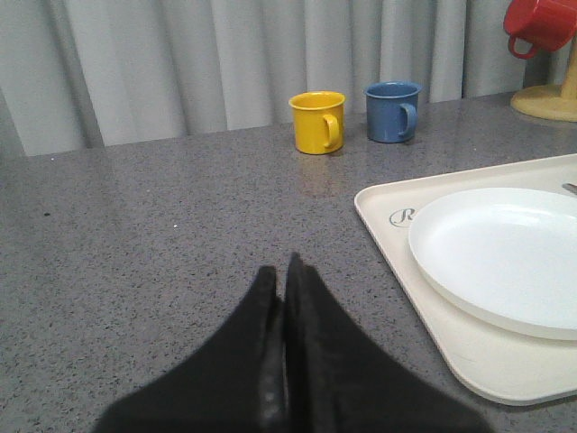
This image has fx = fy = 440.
Question: To swap the red mug at (545, 23) and the blue mug at (391, 99), which way should someone at the camera slide the red mug at (545, 23), right or left?
Answer: left

Question: If a box is put right beside the red mug at (545, 23) on its left-hand side in the picture, is it horizontally closer to the yellow mug at (317, 110) than the red mug at (545, 23) is?
Answer: yes

Question: Treated as a south-up map, would the red mug at (545, 23) lie to the south of the blue mug at (391, 99)?
Answer: yes

